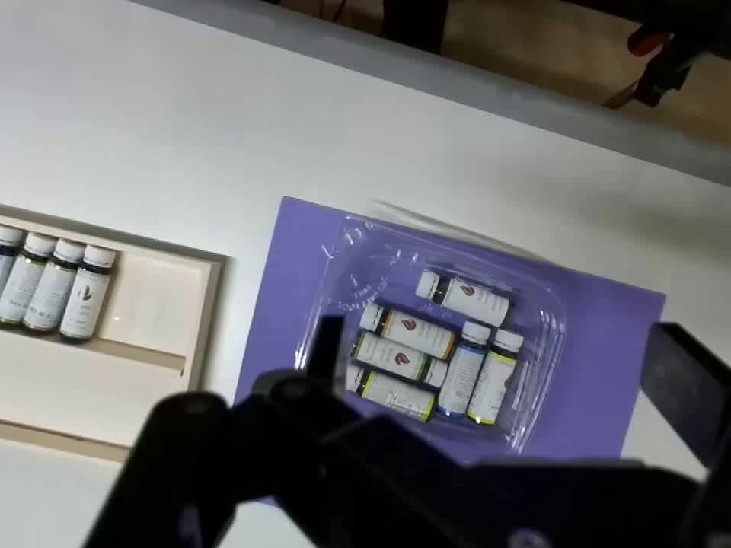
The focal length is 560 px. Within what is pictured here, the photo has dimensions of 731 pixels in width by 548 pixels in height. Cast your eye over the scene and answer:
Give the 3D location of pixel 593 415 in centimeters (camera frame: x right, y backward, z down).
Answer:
(19.3, -46.3, 12.0)

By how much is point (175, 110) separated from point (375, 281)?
0.218 meters

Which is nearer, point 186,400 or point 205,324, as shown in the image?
point 186,400

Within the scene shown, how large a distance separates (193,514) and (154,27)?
47.6 cm

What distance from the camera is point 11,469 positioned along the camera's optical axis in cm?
50.3

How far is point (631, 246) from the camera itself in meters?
0.456

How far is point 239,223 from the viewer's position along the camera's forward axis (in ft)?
1.558

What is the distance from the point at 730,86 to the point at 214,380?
1.373 m

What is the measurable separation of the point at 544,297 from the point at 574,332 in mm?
39

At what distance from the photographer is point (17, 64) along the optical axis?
0.477 metres

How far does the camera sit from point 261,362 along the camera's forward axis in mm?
481

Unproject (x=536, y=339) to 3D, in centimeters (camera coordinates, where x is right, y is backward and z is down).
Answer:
(14.4, -46.2, 5.5)

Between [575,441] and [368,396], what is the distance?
181 mm

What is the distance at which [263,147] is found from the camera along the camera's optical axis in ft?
1.542

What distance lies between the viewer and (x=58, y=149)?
18.88 inches

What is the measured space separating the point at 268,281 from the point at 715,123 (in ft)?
4.163

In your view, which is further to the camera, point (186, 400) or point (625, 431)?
point (625, 431)

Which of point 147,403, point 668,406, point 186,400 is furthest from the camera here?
point 147,403

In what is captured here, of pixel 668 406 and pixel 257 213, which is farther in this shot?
pixel 257 213

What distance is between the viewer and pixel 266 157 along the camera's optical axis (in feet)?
1.543

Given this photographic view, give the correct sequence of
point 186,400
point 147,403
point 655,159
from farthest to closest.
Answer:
point 147,403, point 655,159, point 186,400

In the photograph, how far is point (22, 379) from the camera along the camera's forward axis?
49.4 cm

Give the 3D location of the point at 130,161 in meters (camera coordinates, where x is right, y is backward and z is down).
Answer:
(-0.195, -0.477, -0.094)
